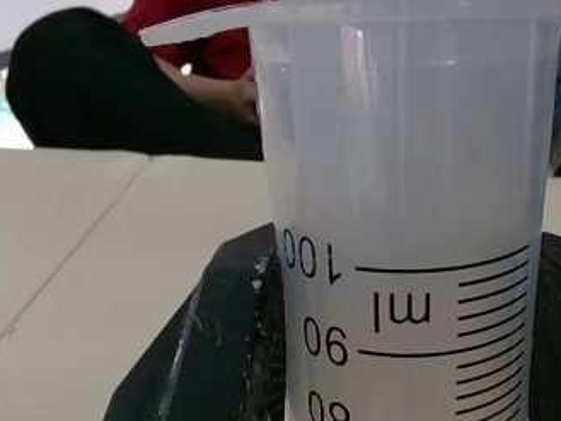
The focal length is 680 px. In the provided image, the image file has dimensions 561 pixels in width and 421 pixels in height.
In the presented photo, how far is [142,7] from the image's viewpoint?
1.02m

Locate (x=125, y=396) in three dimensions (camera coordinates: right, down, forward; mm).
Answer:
(-15, 18, 66)

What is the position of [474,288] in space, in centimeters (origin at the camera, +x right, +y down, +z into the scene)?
(2.1, 0.9, 7.3)

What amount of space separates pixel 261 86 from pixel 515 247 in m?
0.04

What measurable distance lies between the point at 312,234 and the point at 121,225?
0.40 metres

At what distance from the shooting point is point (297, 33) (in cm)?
7.0

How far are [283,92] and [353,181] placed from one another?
0.01 metres

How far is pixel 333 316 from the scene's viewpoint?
7.6 centimetres

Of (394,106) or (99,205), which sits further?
(99,205)

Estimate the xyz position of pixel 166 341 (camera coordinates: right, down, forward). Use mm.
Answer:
(-12, 13, 70)

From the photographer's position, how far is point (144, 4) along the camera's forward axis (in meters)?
1.02

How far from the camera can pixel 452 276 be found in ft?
0.24

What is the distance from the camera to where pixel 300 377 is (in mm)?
83

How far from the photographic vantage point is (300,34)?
0.07 metres

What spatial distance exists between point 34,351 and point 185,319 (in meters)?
0.30

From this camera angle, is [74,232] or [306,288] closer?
[306,288]

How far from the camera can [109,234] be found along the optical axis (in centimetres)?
44.9

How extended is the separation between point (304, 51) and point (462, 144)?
1.9 cm

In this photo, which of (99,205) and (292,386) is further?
(99,205)

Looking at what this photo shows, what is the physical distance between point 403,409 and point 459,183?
27 millimetres

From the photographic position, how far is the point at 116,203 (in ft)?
1.60
